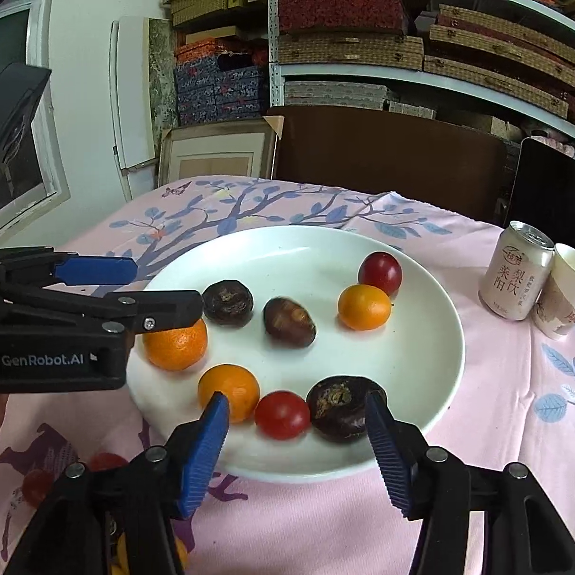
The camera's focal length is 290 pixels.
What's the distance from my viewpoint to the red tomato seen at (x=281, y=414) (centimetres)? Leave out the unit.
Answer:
15
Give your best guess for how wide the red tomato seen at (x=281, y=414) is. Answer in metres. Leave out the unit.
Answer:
0.03
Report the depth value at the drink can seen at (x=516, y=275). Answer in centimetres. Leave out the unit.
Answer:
21
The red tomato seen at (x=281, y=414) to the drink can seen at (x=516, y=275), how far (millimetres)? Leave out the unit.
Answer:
240
